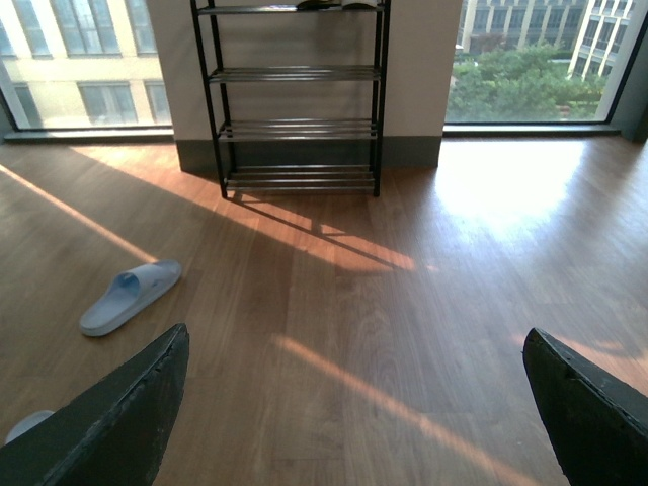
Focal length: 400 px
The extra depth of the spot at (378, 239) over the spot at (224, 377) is three hundred fifty-nine millimetres.
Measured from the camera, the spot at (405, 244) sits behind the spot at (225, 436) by four hundred twenty-six millimetres.
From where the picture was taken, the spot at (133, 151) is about one thousand five hundred sixty-eight millimetres away.
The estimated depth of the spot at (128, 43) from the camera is one thousand four hundred fifty millimetres.
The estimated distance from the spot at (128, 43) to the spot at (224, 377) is one thousand three hundred thirty-three millimetres.
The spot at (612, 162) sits one thousand four hundred seventy-two millimetres from the camera.
